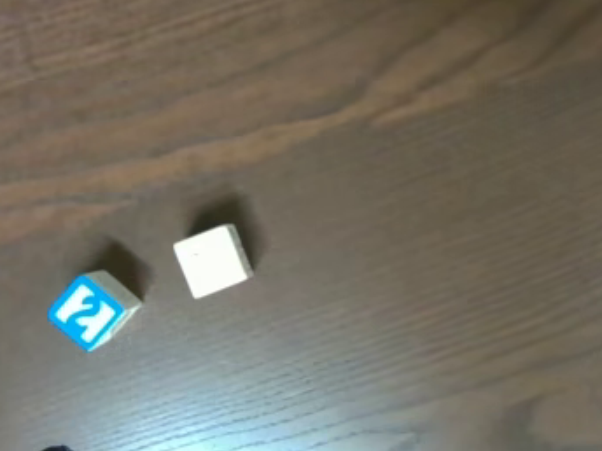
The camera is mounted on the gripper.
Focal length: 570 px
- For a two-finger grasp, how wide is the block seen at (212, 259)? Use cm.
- approx. 3.1 cm
